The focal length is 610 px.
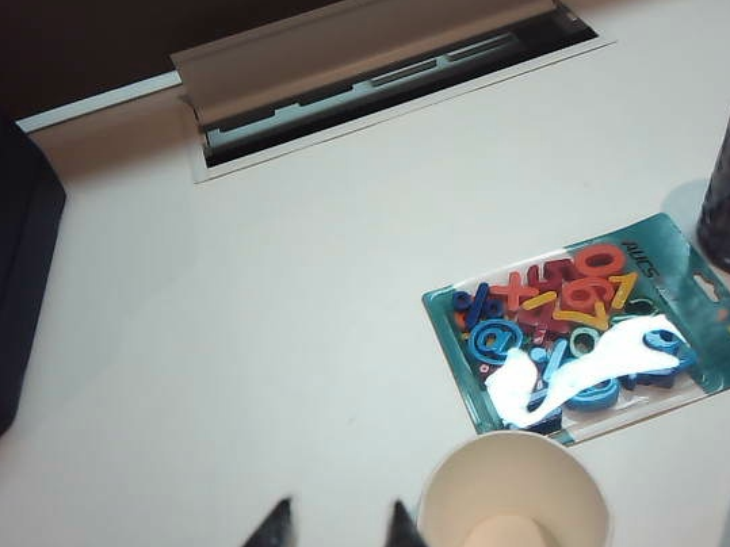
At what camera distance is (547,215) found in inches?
17.26

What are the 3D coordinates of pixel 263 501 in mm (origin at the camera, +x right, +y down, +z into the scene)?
(-57, 128, 349)

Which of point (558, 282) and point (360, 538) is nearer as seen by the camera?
point (360, 538)

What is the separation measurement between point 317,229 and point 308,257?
0.092ft

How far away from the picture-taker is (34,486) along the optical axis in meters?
0.38

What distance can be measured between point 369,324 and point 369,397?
5.4cm

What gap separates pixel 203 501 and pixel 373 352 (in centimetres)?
13.1

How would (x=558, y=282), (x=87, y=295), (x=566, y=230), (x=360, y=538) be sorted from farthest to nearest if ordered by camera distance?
(x=87, y=295) → (x=566, y=230) → (x=558, y=282) → (x=360, y=538)

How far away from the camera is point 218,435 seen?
0.38 metres

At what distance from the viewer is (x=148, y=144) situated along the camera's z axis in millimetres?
581

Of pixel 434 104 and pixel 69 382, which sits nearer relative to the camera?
pixel 69 382

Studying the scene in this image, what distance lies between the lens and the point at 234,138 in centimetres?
56.2

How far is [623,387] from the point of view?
1.137 feet

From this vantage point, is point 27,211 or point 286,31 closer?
point 27,211

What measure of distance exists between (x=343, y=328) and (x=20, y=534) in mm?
221

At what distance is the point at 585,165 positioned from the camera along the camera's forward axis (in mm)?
462

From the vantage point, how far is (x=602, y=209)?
433 mm

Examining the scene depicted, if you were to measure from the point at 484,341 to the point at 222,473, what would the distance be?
17.3 centimetres

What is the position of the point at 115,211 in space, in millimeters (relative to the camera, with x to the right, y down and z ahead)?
(-207, -51, 529)

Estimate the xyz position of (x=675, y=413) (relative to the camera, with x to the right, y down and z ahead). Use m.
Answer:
(0.172, 0.078, 0.333)

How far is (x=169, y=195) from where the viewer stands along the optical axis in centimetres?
52.9

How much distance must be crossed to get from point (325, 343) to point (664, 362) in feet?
0.68

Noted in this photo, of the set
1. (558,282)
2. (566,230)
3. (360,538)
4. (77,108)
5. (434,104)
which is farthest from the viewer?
(77,108)
